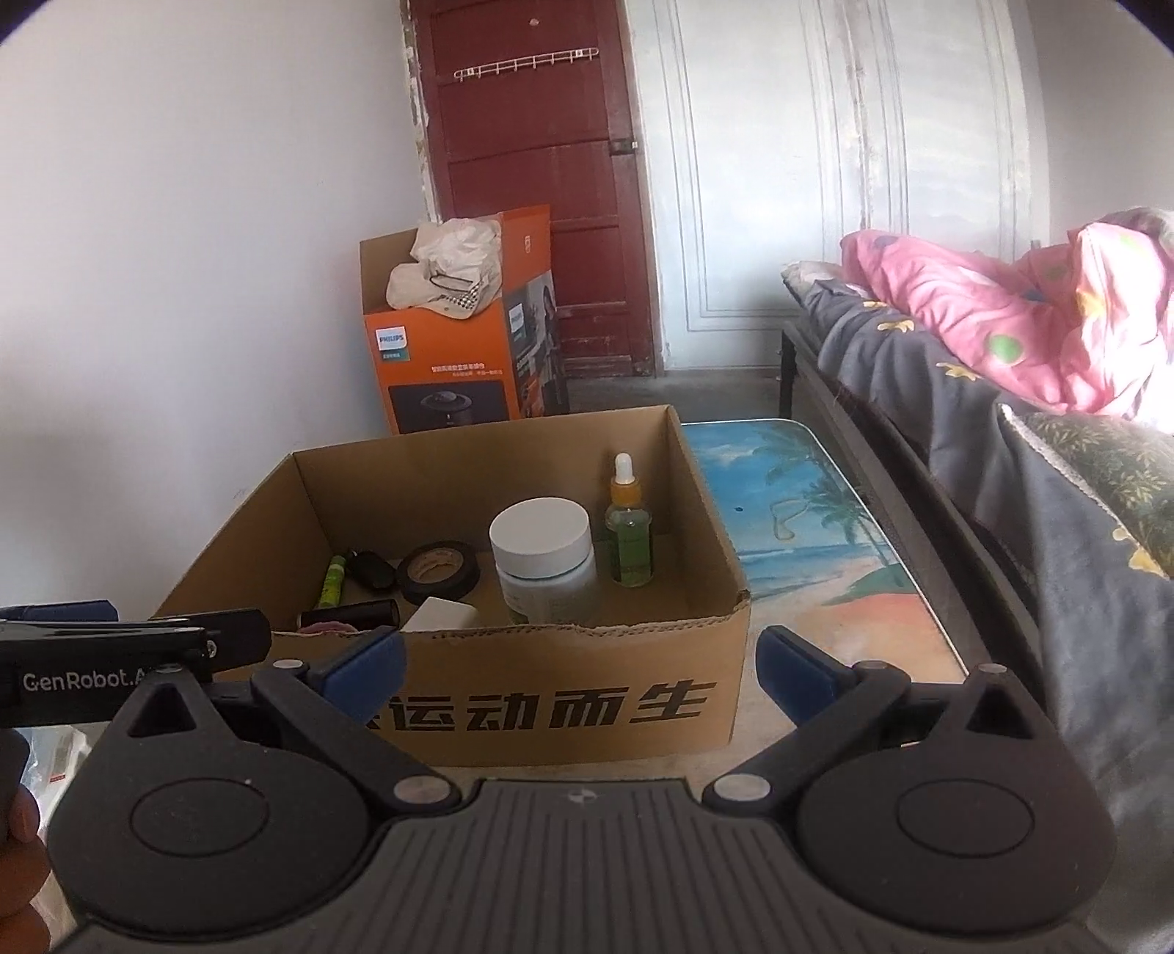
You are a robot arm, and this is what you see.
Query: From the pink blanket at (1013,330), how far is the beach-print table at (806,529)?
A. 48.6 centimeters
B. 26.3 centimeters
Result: A
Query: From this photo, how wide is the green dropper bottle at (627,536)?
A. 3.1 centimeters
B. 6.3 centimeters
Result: A
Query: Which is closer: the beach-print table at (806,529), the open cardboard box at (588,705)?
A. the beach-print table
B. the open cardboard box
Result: B
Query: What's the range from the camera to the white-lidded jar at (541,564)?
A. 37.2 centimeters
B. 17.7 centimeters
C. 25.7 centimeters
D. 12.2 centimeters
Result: C
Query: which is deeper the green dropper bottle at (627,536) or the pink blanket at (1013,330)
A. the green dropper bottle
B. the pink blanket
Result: B
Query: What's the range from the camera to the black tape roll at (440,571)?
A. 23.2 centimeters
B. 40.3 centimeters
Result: B
